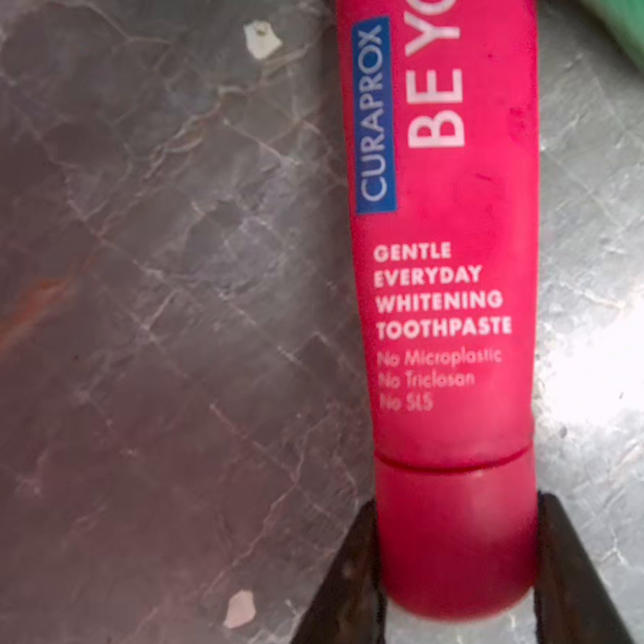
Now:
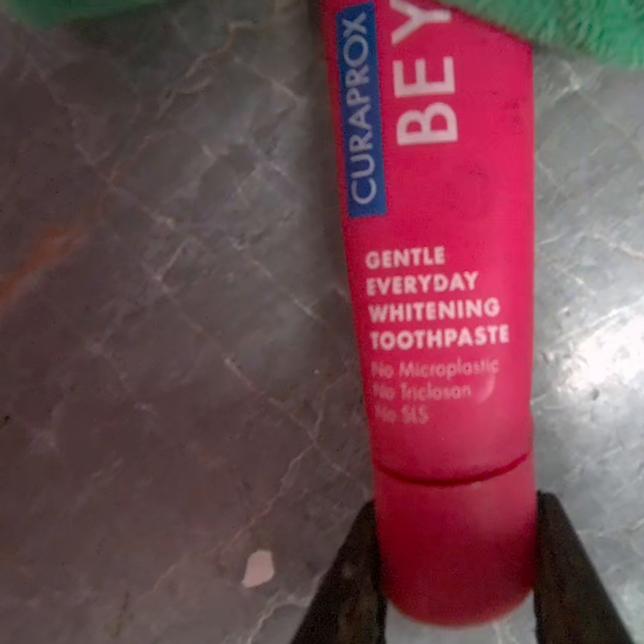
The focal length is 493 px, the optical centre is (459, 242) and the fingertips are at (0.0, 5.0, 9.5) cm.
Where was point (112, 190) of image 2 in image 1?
[102, 243]
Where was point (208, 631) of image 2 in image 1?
out of view
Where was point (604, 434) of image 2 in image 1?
[572, 469]
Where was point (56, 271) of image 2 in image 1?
[46, 321]
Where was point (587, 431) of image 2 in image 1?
[556, 468]
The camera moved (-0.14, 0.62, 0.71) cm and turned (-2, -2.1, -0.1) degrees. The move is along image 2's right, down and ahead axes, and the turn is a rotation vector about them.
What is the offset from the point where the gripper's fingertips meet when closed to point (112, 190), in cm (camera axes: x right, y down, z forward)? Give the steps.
Match in image 1: (102, 243)
Lens distortion: small
Without the rotation = (102, 243) rotated by (2, 2.1, 0.1) degrees = (129, 225)
Disparity in y = 225 - 190 = 35 px
Pixels from centre = 225 - 242 = -17 px
Depth = (focal length * move down - pixels from centre * move ahead) / disparity = (493 * 0.62 - (-17) * 0.71) / 35 = (305.66 - (-12.07)) / 35 = 317.73 / 35 = 9.1 cm
Right of the camera = (x - centre x) * depth / focal length = (112 - 459) * 9.1 / 493 = -6.4 cm
Down from the camera = (y - centre y) * depth / focal length = (190 - 242) * 9.1 / 493 = -1.0 cm
From the fingertips = (right, down, depth) - fingertips = (-6.4, -1.0, 9.1) - (0.0, 5.0, 9.5) = (-6.4, -6.0, -0.4) cm
Between the fingers? no
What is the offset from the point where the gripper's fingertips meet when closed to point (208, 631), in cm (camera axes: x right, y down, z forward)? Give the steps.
Match in image 1: out of view, so can't triangulate
Depth by eye: about 10.8 cm
Right of the camera: about -5.5 cm
Down from the camera: about 8.0 cm
From the fingertips = (right, down, depth) - fingertips = (-5.5, 8.0, 10.8) - (0.0, 5.0, 9.5) = (-5.5, 3.0, 1.3) cm
Between the fingers? no
